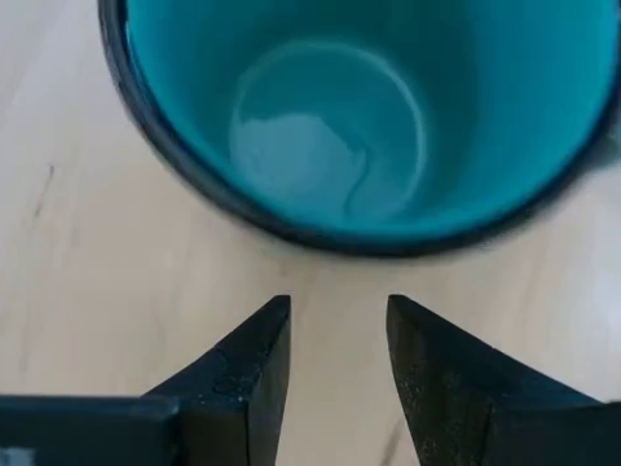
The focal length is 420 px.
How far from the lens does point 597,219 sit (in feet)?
0.63

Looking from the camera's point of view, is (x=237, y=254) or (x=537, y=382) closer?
(x=537, y=382)

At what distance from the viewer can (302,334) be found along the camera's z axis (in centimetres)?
17.0

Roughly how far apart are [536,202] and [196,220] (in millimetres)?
125

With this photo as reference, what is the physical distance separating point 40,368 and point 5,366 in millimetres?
13

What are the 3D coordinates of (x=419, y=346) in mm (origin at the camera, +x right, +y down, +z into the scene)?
(21, 22, 82)

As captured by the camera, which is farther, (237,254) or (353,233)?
(237,254)

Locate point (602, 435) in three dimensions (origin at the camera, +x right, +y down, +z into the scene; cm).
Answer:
(2.8, 1.9, 4.0)

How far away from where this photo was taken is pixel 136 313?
0.537 feet

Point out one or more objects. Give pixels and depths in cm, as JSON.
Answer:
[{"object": "mug", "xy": [373, 117], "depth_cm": 17.2}]

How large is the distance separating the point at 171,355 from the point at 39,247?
68 millimetres

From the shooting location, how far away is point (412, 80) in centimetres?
16.7

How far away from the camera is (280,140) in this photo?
171 mm

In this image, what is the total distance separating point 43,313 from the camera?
16.0cm

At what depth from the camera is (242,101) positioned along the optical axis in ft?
0.56

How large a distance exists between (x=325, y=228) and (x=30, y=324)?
0.14 m

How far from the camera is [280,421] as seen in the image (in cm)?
8.7
